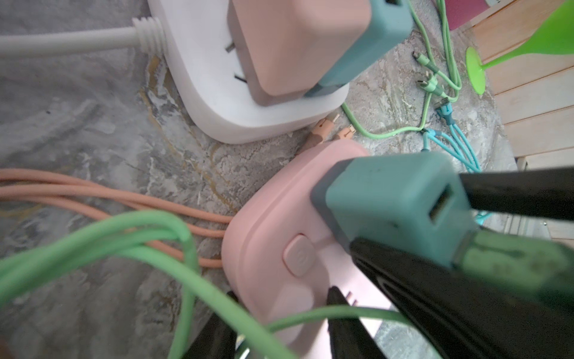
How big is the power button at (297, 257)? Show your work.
Actual span ~ 1.5 cm
Edges: (288, 269), (311, 242)
Apparent span = sqrt((311 - 288)**2 + (269 - 242)**2) = 35 px
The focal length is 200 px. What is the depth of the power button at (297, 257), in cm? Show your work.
Distance from the camera = focal length * actual span / apparent span = 200 * 1.5 / 35 = 8.6 cm
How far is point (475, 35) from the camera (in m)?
0.35
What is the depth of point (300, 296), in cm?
9.0
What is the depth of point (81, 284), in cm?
7.9
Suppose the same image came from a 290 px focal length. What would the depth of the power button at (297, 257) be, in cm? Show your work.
Distance from the camera = focal length * actual span / apparent span = 290 * 1.5 / 35 = 12.4 cm
